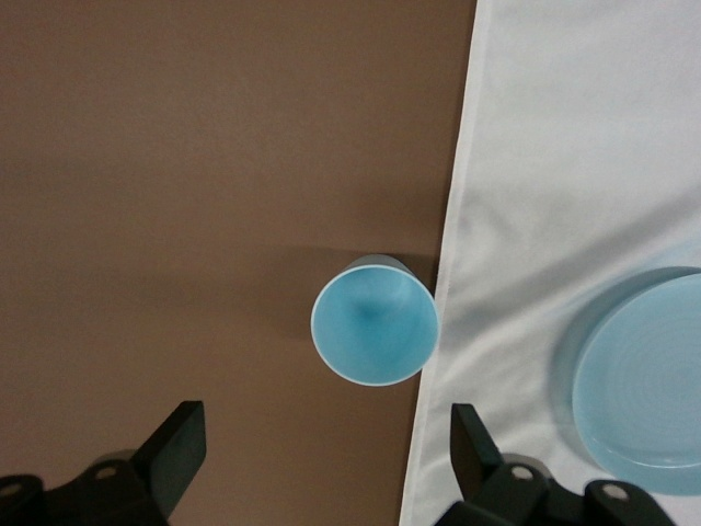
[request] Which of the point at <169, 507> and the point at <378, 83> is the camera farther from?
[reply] The point at <378, 83>.
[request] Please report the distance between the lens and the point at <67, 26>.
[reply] ~11.9 inches.
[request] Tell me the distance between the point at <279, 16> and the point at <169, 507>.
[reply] ~11.8 inches.
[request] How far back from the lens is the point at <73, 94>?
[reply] ~12.3 inches.
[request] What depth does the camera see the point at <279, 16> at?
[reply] ~11.6 inches.
